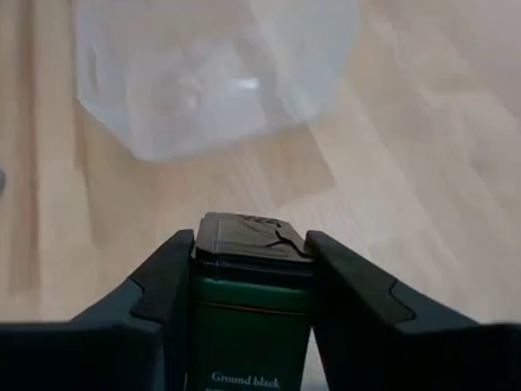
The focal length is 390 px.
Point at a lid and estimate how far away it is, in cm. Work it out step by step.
Location: (249, 247)
Edge pixels: (197, 242), (309, 256)
Size in the image = sqrt((309 - 197)**2 + (256 - 242)**2) = 113 px
Physical size ~ 2.6 cm
Depth = focal length * physical size / size in the image = 390 * 2.6 / 113 = 9.0 cm
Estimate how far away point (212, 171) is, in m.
0.310
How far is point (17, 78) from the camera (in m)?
0.410
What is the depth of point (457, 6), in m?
0.345
